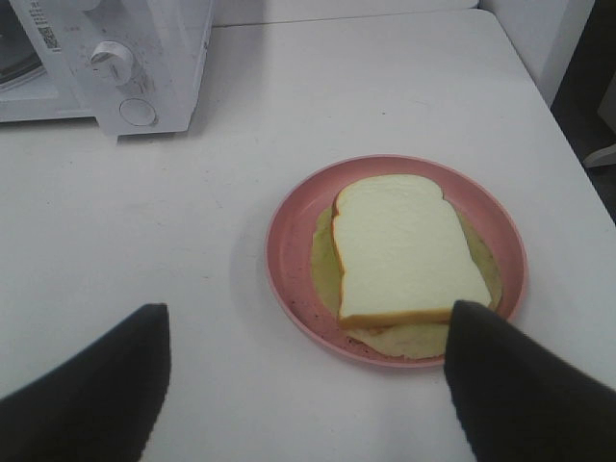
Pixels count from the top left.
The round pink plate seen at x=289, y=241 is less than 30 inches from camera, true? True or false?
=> true
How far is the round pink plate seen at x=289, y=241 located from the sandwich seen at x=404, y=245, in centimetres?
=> about 10.9 centimetres
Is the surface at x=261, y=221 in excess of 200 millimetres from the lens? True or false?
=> true
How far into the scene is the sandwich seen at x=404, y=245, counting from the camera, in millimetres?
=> about 372 millimetres
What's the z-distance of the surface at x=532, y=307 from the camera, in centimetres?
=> about 38.7 centimetres
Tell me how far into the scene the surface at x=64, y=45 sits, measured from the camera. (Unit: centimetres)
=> about 44.2 centimetres
